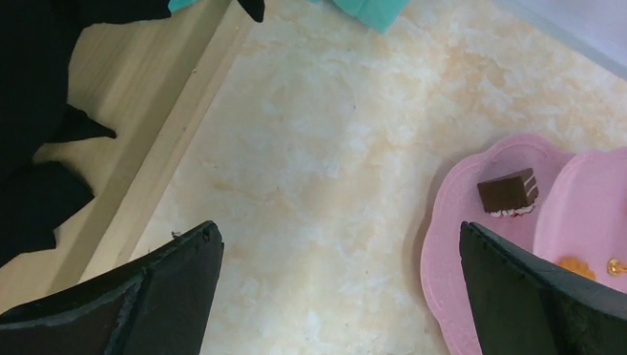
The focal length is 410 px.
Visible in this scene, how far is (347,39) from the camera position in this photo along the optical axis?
41.2cm

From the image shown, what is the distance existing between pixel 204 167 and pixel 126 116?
0.248ft

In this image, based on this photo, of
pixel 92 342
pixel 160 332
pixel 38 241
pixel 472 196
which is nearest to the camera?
pixel 92 342

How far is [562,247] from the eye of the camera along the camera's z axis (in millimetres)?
305

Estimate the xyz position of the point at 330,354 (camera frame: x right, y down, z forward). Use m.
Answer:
(0.016, 0.161, 0.372)

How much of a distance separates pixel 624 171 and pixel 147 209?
403 millimetres

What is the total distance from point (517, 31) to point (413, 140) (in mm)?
191

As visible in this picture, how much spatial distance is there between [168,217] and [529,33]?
0.43m

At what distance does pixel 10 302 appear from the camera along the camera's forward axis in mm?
322

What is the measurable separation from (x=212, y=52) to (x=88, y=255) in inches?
7.43

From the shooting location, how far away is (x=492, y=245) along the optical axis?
11.6cm

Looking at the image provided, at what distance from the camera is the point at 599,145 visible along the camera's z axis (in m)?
0.46

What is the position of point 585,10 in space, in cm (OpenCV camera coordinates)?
(31.6, -19.4, 45.6)

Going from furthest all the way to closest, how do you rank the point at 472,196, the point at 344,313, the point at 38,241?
the point at 472,196 → the point at 344,313 → the point at 38,241

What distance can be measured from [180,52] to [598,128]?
1.534 feet

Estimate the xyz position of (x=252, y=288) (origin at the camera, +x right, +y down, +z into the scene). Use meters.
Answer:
(-0.053, 0.098, 0.366)

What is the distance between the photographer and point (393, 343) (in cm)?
38.5

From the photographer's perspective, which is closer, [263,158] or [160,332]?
[160,332]

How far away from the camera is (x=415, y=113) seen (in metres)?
0.42

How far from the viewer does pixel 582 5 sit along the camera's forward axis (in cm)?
45.1

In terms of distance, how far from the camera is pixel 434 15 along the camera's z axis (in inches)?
17.19

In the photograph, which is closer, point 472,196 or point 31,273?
point 31,273
